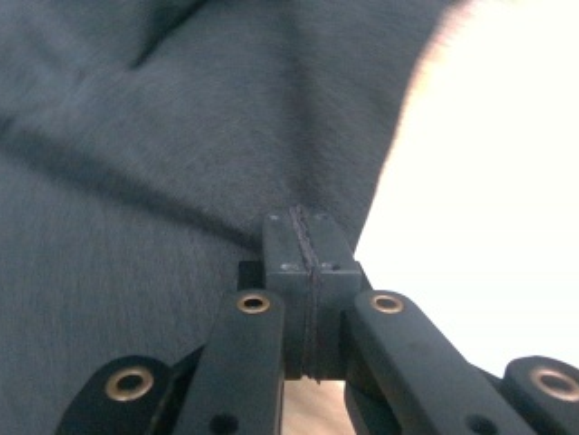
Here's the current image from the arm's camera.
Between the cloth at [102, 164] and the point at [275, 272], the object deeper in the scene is the cloth at [102, 164].
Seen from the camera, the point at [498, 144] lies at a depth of 129 mm.
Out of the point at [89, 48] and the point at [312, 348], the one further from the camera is the point at [89, 48].
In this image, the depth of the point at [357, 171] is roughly 114 mm.
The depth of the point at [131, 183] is 120 mm.
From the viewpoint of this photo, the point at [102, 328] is 107 mm away.
